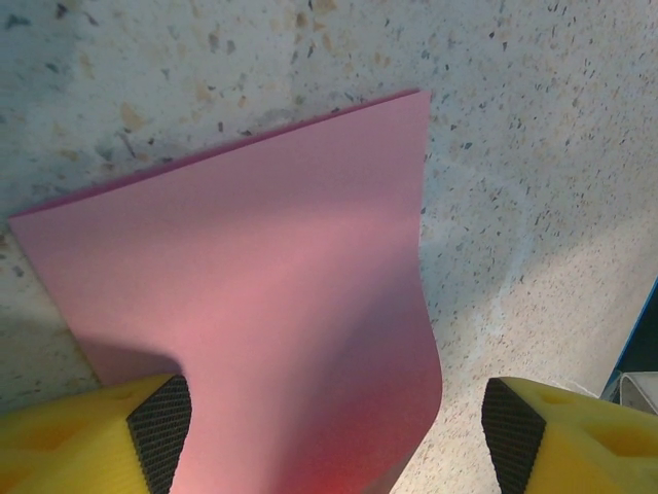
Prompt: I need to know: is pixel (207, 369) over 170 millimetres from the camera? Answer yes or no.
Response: No.

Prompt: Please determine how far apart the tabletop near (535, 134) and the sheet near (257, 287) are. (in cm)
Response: 12.6 centimetres.

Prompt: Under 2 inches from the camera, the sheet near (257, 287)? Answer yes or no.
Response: No.

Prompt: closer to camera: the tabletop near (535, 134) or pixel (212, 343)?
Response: Pixel (212, 343).

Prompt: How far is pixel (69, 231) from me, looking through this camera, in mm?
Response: 67 millimetres.

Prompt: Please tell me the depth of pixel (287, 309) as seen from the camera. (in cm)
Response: 10.6 centimetres.

